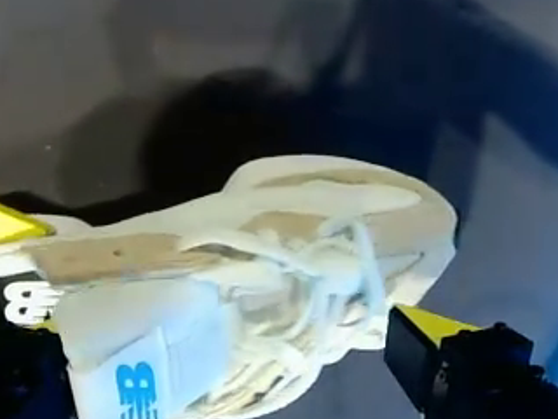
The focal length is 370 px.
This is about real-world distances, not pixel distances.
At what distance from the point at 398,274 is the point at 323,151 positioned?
88mm

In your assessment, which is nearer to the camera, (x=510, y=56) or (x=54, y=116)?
(x=54, y=116)

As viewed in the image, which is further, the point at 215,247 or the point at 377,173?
the point at 377,173

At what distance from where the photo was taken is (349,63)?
207 millimetres

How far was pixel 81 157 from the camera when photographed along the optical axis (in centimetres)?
18.7

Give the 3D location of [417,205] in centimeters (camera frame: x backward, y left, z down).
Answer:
(-16.8, -6.6, -0.1)

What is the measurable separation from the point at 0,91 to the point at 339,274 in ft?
0.705

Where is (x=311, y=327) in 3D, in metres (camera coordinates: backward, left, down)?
(-0.135, -0.013, 0.045)

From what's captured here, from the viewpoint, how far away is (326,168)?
0.599ft

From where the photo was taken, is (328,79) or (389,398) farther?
(389,398)

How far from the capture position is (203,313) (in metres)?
0.107

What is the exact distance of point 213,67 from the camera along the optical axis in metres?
0.192

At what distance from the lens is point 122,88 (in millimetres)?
184

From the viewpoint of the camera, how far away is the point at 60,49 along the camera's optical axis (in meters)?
0.171

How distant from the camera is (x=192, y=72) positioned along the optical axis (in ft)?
0.624

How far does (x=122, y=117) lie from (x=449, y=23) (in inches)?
8.84

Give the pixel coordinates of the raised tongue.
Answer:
(131, 395)

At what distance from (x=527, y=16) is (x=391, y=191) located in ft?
0.751
